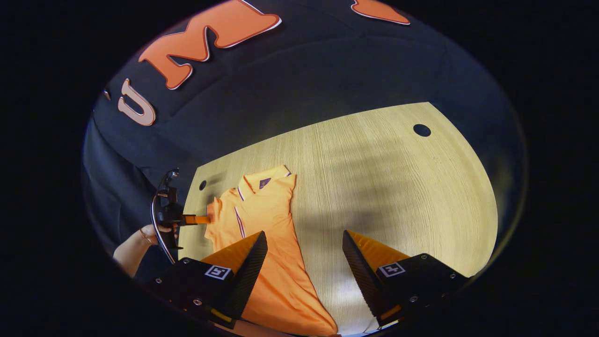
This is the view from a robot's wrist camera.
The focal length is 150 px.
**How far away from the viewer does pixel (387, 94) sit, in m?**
It's roughly 0.345 metres from the lens.

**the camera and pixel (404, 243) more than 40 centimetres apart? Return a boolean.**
false

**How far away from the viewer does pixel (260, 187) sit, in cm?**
That's 42.9 centimetres.

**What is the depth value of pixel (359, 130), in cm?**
Approximately 39.9 centimetres.

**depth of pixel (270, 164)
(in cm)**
46.8 centimetres, roughly.

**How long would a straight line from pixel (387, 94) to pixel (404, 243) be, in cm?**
Just about 45.2 centimetres.

